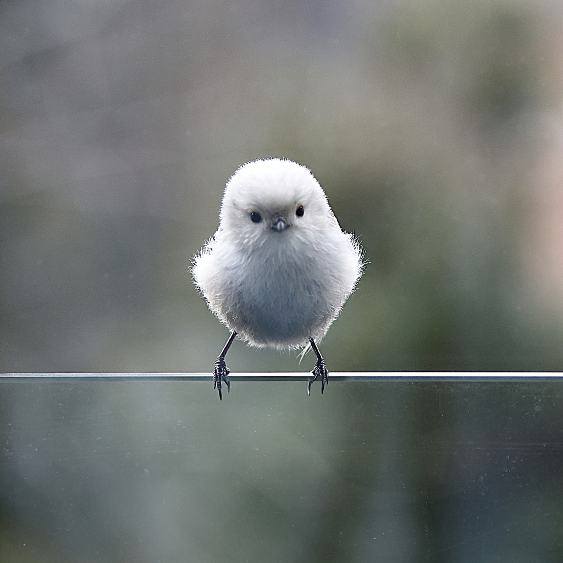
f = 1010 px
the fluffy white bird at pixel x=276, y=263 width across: 2.1in
